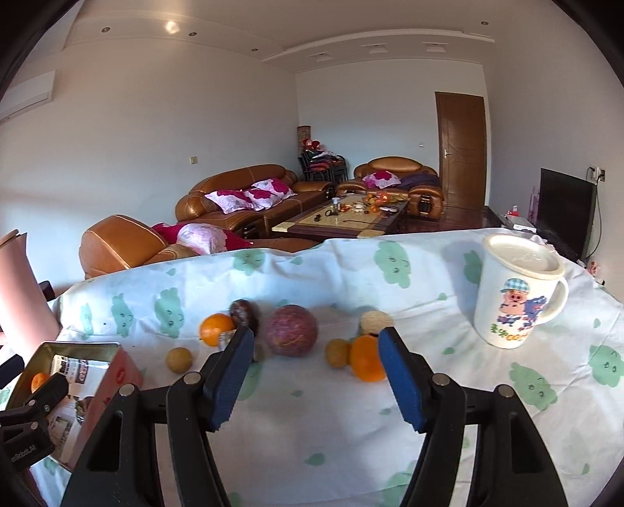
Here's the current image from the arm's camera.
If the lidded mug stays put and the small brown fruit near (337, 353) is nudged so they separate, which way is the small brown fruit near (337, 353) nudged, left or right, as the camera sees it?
Left.
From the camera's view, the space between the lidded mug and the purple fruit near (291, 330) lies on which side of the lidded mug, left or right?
Left.
